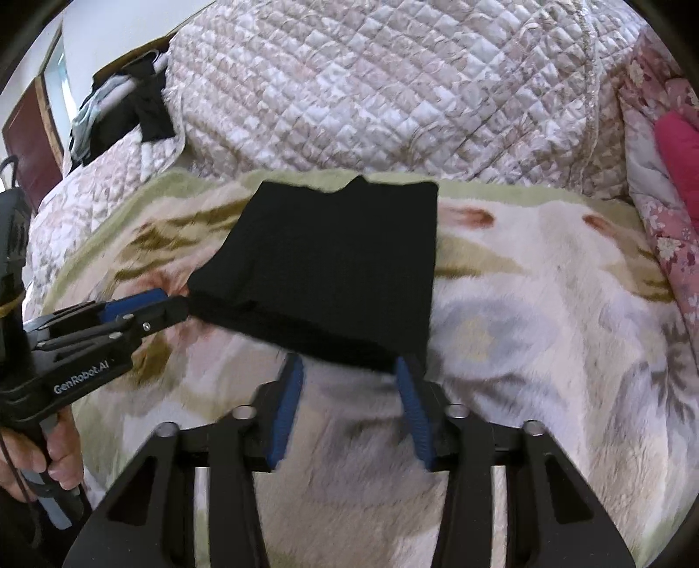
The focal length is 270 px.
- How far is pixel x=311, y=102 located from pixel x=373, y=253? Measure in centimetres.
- About 31.8 cm
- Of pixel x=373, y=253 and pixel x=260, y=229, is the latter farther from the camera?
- Yes
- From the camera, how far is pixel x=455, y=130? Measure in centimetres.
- About 30.3 cm
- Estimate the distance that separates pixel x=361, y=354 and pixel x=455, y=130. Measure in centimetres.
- About 32.8 cm
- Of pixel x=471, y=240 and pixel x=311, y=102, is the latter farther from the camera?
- Yes
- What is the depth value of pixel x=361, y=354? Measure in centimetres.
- About 16.4 cm
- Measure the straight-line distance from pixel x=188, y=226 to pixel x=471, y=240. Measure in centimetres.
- About 35.2 cm
